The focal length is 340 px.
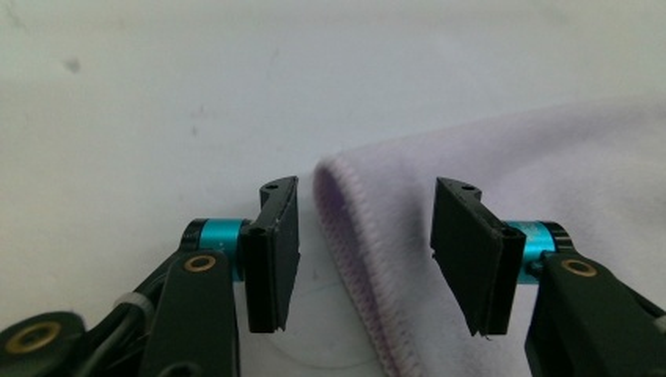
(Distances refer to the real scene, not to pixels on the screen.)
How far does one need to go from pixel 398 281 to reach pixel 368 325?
16 mm

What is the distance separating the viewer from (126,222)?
10.5 centimetres

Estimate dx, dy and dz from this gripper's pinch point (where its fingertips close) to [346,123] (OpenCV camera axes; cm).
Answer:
(-0.4, -3.6, 3.5)

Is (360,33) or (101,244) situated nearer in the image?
(101,244)

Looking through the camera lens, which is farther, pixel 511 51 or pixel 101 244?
pixel 511 51

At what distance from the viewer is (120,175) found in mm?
113

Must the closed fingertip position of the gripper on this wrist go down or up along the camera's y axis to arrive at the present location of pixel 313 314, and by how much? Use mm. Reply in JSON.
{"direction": "down", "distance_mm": 30}

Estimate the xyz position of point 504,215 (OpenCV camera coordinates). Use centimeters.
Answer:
(6.3, 1.0, 12.6)

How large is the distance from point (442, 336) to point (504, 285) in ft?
0.08

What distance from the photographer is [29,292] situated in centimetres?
8.9

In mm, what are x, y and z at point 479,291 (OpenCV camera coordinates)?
(32, 23, 75)

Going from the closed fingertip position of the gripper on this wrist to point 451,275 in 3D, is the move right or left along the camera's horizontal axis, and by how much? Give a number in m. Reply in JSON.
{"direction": "right", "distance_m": 0.021}

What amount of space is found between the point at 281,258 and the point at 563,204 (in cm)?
12.6

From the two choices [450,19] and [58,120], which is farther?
[450,19]

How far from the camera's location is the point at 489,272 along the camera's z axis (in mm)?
72

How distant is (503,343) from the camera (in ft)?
0.30

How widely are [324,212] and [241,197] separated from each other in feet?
0.11

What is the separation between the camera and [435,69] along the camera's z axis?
0.612 ft

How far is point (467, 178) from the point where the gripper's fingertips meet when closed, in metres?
0.05

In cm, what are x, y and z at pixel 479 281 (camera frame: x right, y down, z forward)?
(3.2, 2.1, 7.5)

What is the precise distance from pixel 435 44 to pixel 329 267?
0.16m

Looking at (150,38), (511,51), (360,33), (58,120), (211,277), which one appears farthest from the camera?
(511,51)

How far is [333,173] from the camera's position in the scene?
0.327 feet

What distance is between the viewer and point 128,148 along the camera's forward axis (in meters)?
0.12

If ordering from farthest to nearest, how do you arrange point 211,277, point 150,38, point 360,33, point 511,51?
point 511,51
point 360,33
point 150,38
point 211,277

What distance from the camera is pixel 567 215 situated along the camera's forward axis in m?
0.14

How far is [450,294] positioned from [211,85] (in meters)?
0.12
